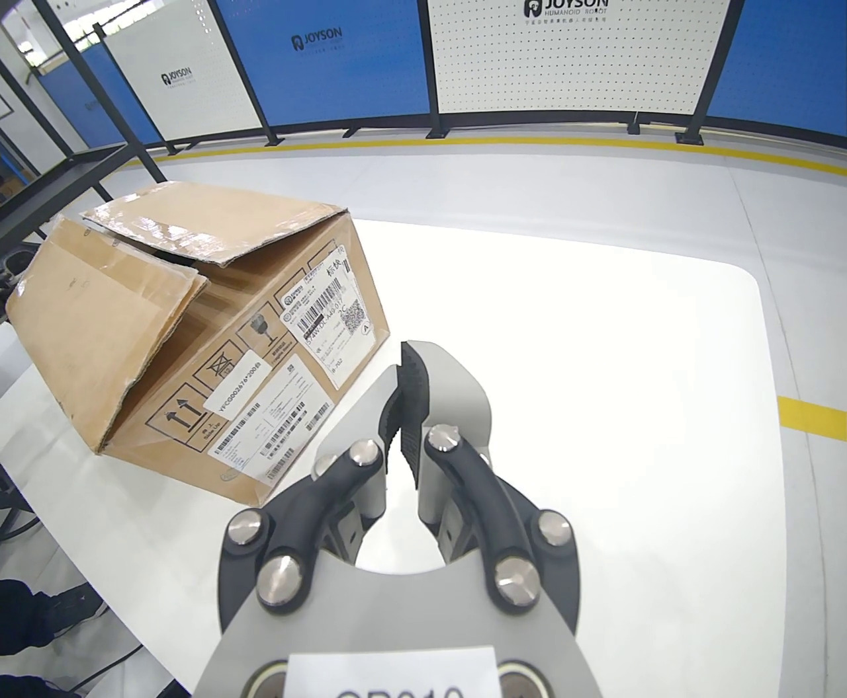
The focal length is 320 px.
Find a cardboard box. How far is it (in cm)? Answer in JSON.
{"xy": [204, 374], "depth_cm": 20.7}
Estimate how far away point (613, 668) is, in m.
0.192
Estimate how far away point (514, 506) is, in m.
0.069
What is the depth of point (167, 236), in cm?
23.7
